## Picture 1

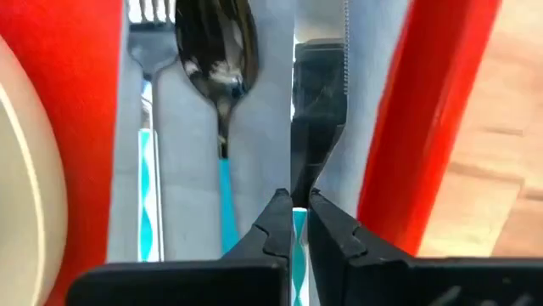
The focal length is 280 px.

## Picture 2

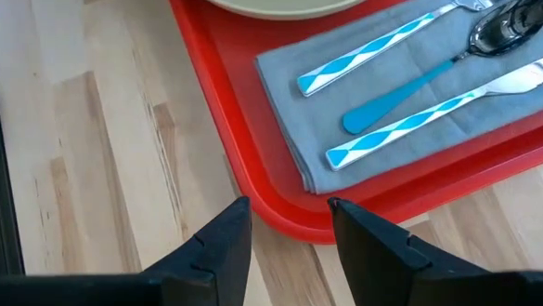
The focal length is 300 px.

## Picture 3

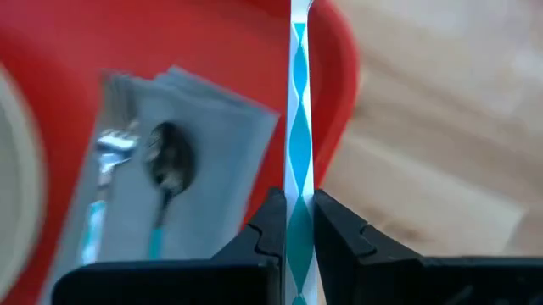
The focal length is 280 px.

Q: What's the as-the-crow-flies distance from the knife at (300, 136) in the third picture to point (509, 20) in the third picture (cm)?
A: About 19.5 centimeters.
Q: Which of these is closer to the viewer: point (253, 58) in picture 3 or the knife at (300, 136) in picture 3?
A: the knife at (300, 136) in picture 3
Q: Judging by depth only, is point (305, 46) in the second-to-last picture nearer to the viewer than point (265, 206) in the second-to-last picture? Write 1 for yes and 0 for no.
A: 0
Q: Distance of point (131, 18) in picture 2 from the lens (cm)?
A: I'd say 28.0 centimeters.
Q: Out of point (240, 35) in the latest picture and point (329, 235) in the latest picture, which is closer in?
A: Pretty sure it's point (329, 235) in the latest picture.
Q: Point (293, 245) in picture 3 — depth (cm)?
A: It's about 9.3 centimeters away.
